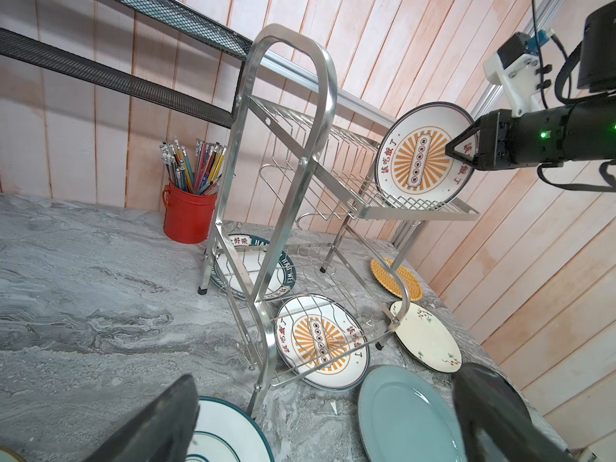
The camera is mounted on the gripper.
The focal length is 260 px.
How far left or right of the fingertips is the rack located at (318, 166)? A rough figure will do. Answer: 3 mm to the left
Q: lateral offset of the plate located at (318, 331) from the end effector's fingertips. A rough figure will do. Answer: 8 mm to the left
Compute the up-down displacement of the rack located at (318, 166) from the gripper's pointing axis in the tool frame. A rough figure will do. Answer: 35 mm up
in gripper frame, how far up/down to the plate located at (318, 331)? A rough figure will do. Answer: 305 mm down
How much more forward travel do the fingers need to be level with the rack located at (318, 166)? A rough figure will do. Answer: Roughly 183 mm
